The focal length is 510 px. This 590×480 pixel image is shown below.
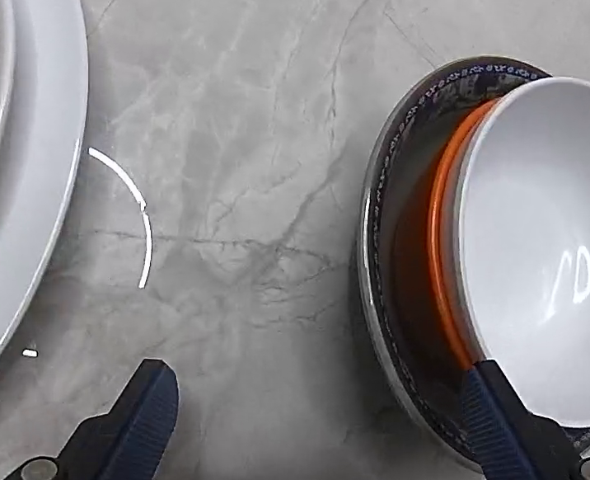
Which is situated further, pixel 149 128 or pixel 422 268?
pixel 149 128

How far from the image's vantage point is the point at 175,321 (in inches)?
6.45

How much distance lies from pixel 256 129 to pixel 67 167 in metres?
0.07

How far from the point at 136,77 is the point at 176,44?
0.069 ft

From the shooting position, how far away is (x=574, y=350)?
16.0 cm

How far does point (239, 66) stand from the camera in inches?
7.33

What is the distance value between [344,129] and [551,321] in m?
0.11

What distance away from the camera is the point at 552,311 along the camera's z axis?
167 mm

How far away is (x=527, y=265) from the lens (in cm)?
16.7

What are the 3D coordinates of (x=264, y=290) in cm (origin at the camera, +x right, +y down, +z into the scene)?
(-1.1, 1.8, 17.7)

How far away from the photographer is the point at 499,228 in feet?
0.54

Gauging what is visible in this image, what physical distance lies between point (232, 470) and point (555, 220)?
145mm

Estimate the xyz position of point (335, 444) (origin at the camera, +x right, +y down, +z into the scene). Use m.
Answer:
(0.014, 0.075, 0.177)

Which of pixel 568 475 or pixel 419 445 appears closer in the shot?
pixel 568 475

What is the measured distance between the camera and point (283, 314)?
7.01 inches

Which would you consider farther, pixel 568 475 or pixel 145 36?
pixel 145 36

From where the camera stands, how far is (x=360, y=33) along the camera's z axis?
0.688 ft

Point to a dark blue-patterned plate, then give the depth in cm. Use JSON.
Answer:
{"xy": [384, 238], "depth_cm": 13.8}

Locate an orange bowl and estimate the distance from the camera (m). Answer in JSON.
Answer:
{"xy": [434, 238], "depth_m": 0.126}
